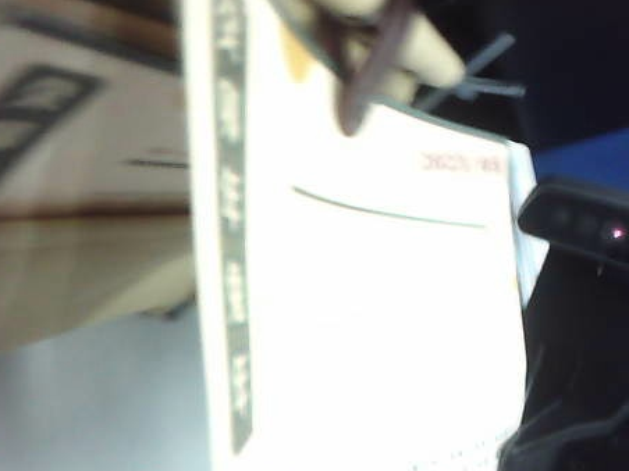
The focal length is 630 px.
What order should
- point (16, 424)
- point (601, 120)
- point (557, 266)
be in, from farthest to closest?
point (601, 120) → point (557, 266) → point (16, 424)

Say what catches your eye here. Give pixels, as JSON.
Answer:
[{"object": "white page", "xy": [361, 366]}, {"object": "strap", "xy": [373, 57]}]

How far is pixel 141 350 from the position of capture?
0.865 ft

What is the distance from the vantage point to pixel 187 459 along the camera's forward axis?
0.28m

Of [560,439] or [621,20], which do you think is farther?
[621,20]

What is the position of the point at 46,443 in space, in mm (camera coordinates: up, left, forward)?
(-70, 89, 214)

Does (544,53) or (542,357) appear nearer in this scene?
(542,357)

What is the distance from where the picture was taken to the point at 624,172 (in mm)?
814

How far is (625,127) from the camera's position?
797mm

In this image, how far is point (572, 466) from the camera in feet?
0.74

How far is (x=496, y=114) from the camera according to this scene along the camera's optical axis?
2.416 ft

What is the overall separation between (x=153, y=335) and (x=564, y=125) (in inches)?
25.76

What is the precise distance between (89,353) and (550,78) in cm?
59.3

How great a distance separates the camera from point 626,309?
24.1 centimetres

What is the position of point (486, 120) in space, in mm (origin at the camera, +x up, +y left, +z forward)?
(137, -203, 744)

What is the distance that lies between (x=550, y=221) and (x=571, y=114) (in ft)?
1.84

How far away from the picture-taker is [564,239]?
251mm

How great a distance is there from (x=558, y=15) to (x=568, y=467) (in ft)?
1.57
